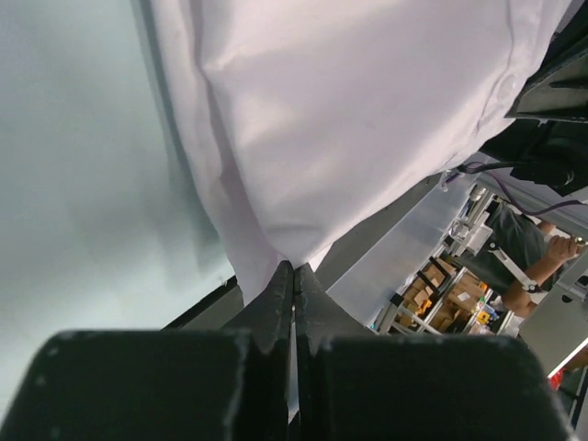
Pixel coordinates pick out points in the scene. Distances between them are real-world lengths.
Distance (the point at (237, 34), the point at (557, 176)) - 42.7 cm
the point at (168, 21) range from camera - 9.3 cm
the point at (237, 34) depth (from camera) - 10.7 cm
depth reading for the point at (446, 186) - 53.5 cm
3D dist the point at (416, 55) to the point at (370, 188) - 6.0 cm
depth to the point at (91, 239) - 11.8 cm
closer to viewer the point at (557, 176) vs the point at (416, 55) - The point at (416, 55)
